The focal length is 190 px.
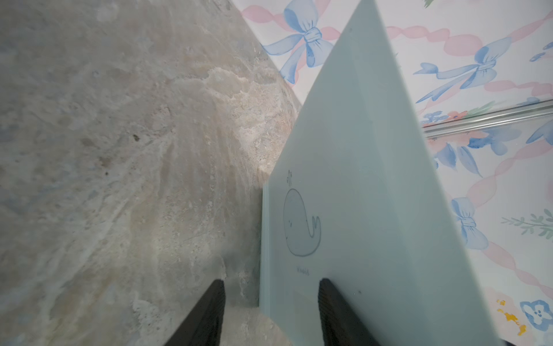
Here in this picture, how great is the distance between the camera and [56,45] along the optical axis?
0.112 meters

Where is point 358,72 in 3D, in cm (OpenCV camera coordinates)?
(3.5, -4.0, 8.0)

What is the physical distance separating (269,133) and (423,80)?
0.437m

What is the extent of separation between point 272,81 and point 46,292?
0.357 meters

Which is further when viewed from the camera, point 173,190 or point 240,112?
point 240,112

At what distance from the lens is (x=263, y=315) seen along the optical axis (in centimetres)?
24.1

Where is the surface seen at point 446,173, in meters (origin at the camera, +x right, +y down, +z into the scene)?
(0.568, -0.009, 0.629)

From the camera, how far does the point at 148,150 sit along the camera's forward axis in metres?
0.149

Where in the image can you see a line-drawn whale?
[300,224]

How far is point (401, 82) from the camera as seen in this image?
6.2cm

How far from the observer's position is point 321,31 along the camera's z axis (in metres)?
0.356

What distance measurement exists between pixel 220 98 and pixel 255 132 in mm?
72

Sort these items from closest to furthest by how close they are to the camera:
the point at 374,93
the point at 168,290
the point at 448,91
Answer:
the point at 374,93
the point at 168,290
the point at 448,91

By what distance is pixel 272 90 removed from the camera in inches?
13.86

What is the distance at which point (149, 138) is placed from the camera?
0.496 ft

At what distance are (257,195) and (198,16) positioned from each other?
20.7 cm

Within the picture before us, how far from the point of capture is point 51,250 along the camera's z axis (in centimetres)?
10.1

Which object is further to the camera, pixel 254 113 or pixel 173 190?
pixel 254 113
